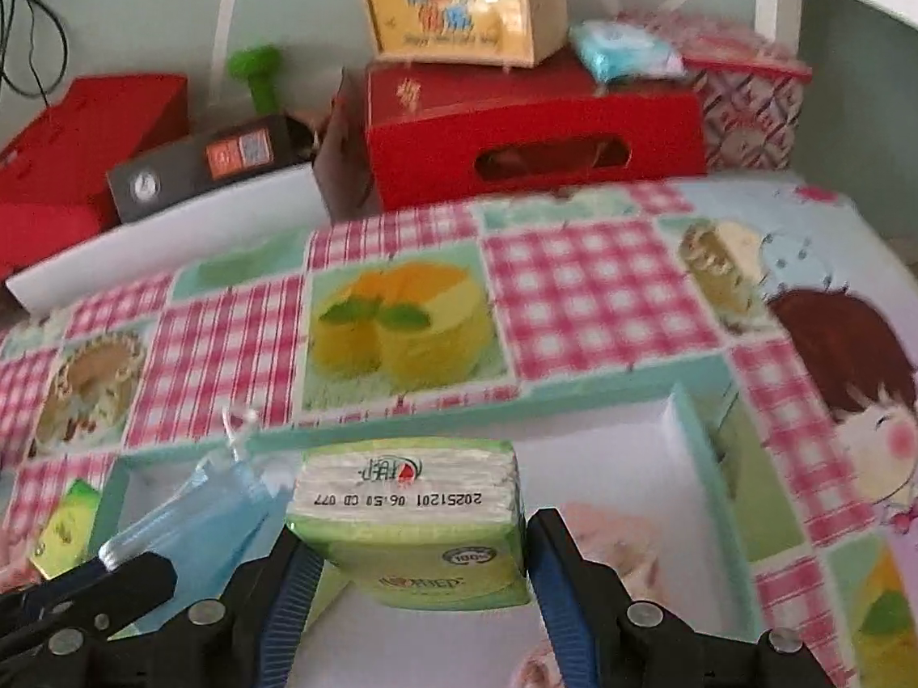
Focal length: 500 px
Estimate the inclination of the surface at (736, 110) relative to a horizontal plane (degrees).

90 deg

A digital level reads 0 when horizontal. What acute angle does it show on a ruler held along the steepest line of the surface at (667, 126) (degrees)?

68 deg

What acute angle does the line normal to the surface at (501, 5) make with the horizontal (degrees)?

1 deg

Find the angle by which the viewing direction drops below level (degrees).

49 deg

